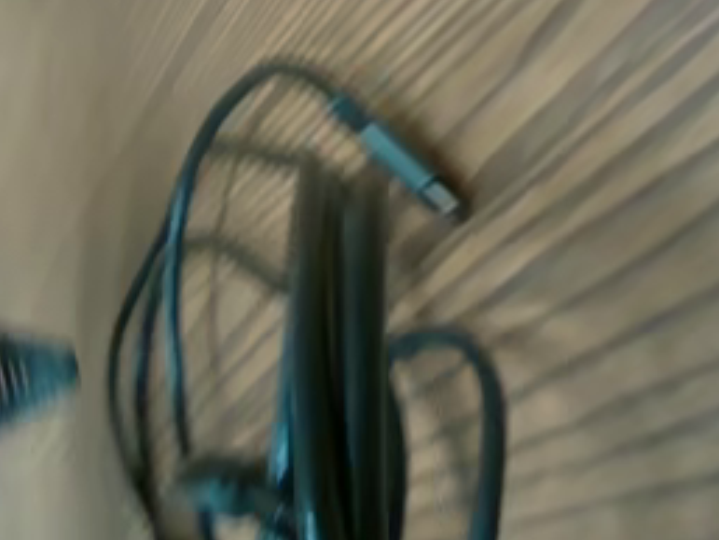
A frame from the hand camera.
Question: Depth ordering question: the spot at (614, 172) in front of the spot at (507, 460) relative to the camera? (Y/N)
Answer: Y

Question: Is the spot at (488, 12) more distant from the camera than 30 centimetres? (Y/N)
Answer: N

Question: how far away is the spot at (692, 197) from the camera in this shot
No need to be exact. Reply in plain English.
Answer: It's about 13 centimetres away.

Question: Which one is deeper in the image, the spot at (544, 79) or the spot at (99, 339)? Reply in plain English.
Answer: The spot at (99, 339) is further.

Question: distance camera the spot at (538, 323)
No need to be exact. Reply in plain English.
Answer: Estimated at 16 centimetres.

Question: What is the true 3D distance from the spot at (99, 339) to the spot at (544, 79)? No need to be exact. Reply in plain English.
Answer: Somewhere around 32 centimetres.

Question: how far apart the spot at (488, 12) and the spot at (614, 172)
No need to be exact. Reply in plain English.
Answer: That's roughly 5 centimetres.

